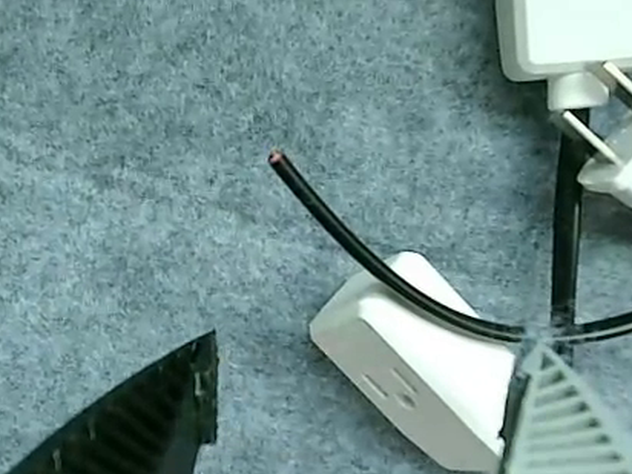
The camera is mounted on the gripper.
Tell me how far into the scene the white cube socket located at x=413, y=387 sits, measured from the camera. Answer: 6.1 inches
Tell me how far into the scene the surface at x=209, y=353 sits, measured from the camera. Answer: 4.9 inches
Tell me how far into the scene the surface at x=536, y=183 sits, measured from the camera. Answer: 6.5 inches
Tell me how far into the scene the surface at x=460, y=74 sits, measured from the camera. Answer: 6.5 inches
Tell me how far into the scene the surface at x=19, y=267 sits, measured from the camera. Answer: 6.9 inches
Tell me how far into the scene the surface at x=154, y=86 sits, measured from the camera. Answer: 6.7 inches
